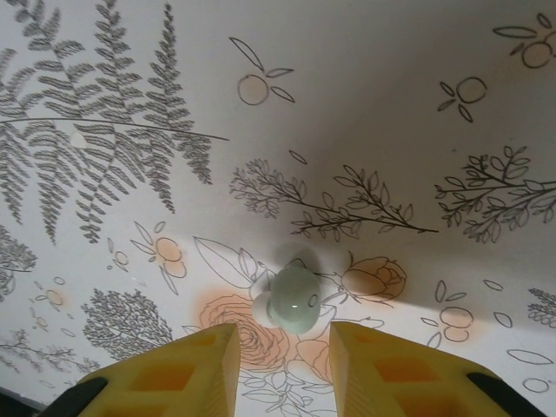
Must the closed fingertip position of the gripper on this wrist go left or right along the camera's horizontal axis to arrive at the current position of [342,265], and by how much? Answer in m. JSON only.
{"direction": "right", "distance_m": 0.018}

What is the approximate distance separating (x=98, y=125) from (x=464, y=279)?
0.122 metres

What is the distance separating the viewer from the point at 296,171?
0.315 feet

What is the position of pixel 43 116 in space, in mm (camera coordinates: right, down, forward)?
(-83, -32, 116)

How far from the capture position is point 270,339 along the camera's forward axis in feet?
0.418

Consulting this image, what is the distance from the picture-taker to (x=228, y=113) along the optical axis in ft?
0.311

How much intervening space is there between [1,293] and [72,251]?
0.234ft

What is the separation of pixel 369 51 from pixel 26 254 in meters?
0.167

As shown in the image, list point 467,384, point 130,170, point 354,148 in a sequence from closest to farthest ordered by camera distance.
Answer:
point 467,384 < point 354,148 < point 130,170

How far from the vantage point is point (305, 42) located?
0.081 meters

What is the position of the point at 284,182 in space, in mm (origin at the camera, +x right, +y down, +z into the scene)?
(1, -8, 99)

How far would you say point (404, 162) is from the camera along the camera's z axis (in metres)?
0.086

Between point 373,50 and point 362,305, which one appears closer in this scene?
point 373,50

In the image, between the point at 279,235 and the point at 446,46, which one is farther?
the point at 279,235

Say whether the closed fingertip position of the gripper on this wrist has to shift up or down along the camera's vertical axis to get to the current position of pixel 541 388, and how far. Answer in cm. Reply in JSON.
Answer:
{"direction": "down", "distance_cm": 1.8}

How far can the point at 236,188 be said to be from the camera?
4.12 inches

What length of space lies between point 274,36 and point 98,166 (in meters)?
0.077

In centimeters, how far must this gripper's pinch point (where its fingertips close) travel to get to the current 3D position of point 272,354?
4.3

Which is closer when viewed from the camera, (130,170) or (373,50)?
(373,50)

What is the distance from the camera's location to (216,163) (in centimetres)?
10.3

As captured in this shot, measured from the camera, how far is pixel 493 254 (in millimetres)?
88

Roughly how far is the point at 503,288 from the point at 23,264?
194 mm

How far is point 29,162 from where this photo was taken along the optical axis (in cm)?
12.8

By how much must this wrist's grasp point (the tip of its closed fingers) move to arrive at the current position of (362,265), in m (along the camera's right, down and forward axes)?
(0.024, -0.018, 0.009)

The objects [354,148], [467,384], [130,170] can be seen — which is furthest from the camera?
[130,170]

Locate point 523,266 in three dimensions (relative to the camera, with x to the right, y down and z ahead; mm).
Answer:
(63, 15, 87)

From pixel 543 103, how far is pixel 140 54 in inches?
3.99
